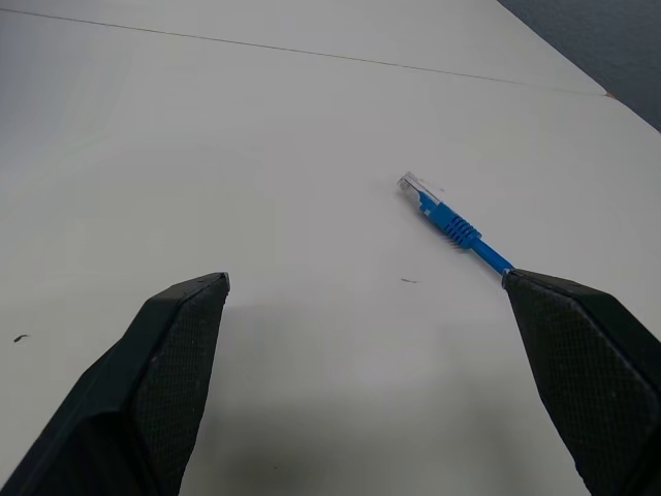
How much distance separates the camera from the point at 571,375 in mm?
74

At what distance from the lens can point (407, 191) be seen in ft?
0.599

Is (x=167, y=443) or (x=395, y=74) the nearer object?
(x=167, y=443)

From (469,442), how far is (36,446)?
0.099 meters

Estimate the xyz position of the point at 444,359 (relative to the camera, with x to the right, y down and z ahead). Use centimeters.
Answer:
(3.8, 3.5, 12.7)

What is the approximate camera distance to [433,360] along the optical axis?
0.415 feet

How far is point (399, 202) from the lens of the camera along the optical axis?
182 mm

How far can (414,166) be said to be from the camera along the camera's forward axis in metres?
0.202

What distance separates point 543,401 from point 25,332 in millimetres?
127

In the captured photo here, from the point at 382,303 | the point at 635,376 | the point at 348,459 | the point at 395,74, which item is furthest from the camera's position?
the point at 395,74

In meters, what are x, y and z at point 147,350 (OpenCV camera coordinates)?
(-0.028, 0.016, 0.063)

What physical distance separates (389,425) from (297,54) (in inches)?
9.40

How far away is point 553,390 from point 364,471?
0.051m

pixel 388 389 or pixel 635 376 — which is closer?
pixel 635 376

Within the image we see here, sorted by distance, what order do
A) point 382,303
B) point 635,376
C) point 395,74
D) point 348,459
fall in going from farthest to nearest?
point 395,74
point 382,303
point 348,459
point 635,376

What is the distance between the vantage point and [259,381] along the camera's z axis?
0.345 feet

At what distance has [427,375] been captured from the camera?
4.82 inches

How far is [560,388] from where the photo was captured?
7.7 centimetres

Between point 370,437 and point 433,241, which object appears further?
point 433,241

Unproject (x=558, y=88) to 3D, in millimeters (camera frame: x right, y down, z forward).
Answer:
(205, -140, 350)

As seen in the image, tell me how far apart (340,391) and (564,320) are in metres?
0.062

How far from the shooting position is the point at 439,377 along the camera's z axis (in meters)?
0.122
